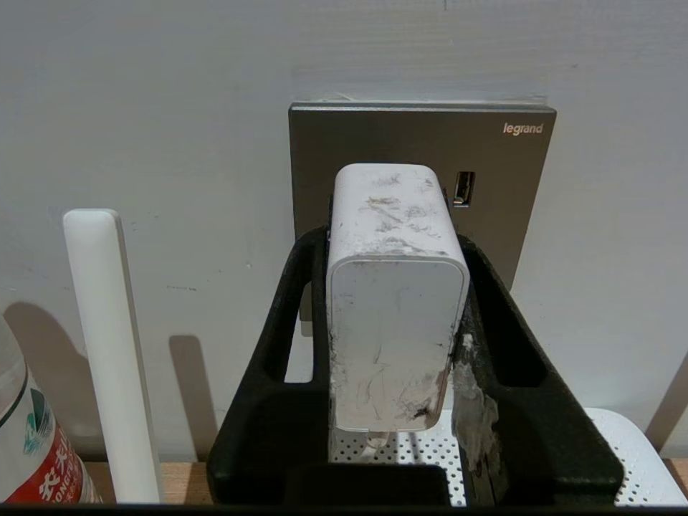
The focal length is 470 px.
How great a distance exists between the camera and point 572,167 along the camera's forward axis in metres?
0.17

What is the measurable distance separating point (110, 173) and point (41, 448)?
0.305 feet

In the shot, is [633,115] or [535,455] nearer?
[535,455]

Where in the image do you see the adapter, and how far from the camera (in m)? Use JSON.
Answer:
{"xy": [395, 314], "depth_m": 0.105}

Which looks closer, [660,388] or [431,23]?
[431,23]

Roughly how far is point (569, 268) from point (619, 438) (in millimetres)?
91

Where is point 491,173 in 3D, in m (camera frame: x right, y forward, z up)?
(0.049, 0.156, 0.028)

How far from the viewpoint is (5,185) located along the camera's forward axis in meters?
0.17

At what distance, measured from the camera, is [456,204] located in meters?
0.16

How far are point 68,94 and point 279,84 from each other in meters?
0.07

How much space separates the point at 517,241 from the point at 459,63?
0.217 feet

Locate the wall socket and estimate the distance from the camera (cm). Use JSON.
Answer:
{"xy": [420, 142], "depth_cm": 15.0}

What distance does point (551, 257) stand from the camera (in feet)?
0.61

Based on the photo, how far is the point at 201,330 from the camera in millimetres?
204

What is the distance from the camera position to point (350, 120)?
0.477ft

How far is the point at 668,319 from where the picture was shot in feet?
0.67

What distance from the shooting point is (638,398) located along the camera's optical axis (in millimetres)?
229

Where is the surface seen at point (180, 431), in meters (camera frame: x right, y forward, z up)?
(-0.084, 0.239, -0.089)

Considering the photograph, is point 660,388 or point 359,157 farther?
point 660,388
